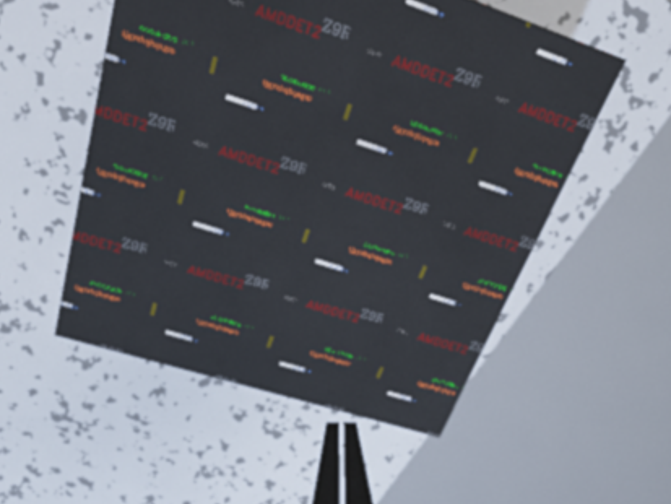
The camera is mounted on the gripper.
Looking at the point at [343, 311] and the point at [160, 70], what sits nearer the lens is the point at [160, 70].
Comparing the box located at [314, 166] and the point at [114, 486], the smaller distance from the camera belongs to the box located at [314, 166].
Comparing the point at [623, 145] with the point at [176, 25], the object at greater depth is the point at [623, 145].
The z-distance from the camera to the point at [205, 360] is 11.7 in.
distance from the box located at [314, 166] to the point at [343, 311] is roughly 2.7 in
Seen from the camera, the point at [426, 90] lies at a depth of 10.1 in.
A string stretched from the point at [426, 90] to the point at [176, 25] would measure 4.0 in.
